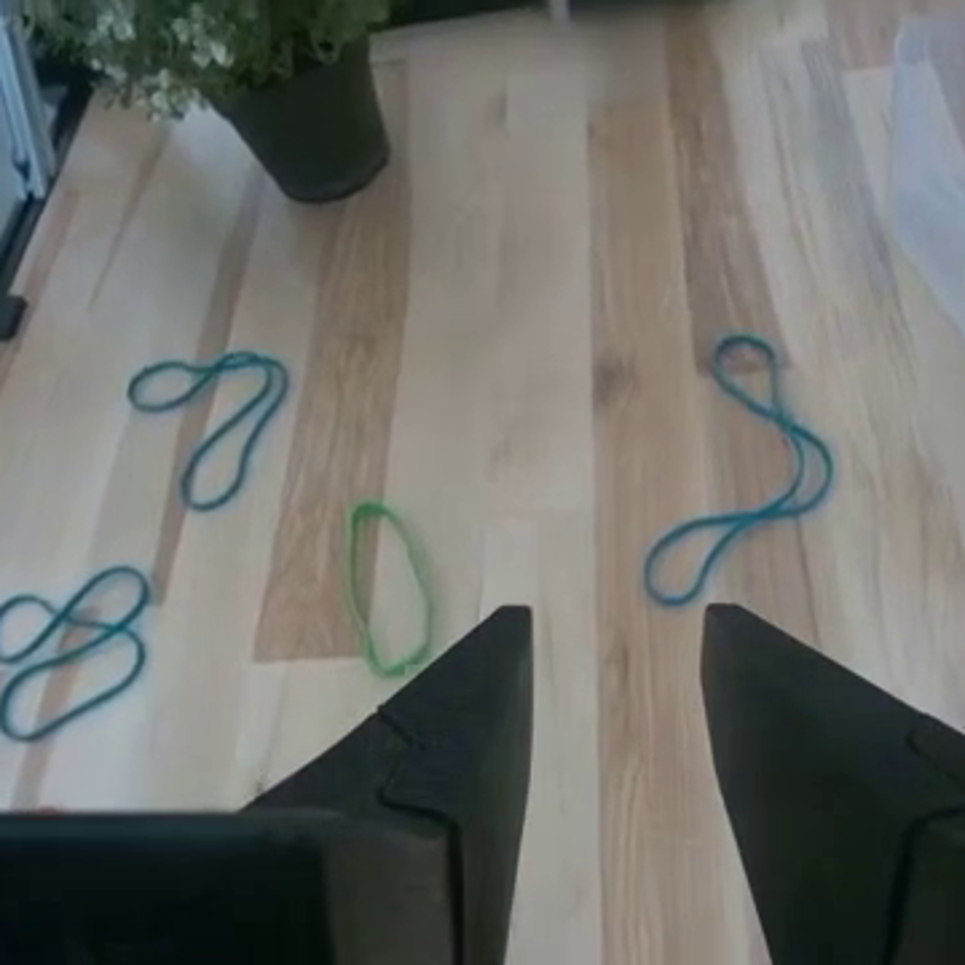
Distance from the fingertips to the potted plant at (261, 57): 343 millimeters.
